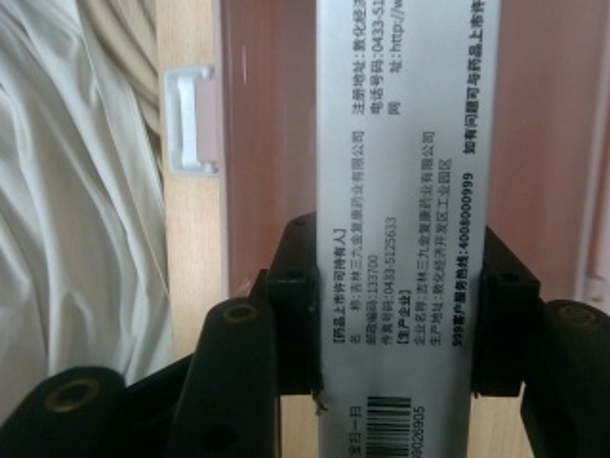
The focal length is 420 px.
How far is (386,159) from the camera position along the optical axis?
7.3 cm

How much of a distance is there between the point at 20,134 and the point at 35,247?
7.2cm

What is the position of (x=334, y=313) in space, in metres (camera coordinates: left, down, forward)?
(-0.006, 0.016, 0.080)

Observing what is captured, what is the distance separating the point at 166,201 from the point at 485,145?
0.262 metres

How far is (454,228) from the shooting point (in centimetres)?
7.3

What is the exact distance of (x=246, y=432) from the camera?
50 mm

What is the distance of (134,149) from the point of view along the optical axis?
0.994 ft

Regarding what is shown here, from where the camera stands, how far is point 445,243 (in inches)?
2.92

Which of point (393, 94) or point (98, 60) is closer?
point (393, 94)

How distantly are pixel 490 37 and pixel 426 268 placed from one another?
41mm

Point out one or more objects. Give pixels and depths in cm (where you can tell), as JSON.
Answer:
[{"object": "pink box", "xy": [551, 144]}, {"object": "carton", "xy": [406, 172], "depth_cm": 7.2}]

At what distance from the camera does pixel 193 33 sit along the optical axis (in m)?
0.269

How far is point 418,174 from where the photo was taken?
72 millimetres

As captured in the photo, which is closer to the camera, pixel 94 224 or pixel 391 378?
pixel 391 378

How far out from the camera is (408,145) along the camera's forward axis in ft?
0.235

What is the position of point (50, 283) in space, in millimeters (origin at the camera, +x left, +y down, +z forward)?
(164, 35, 283)

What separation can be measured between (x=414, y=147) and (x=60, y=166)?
282 mm
